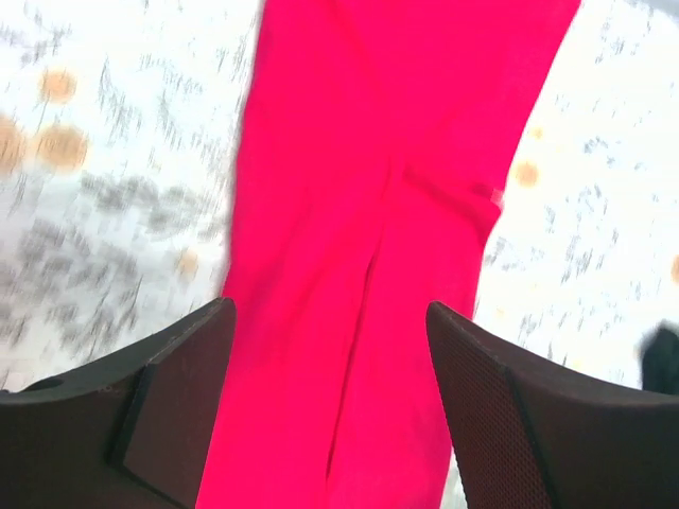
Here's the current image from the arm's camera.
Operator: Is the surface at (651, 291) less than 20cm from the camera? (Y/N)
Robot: N
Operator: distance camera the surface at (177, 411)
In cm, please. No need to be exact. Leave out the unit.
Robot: 10
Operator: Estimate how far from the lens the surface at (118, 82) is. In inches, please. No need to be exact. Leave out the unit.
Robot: 10
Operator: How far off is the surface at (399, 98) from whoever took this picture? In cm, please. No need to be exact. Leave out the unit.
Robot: 32
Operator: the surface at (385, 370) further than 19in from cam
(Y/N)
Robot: N
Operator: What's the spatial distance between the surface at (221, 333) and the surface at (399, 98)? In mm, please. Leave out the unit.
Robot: 254
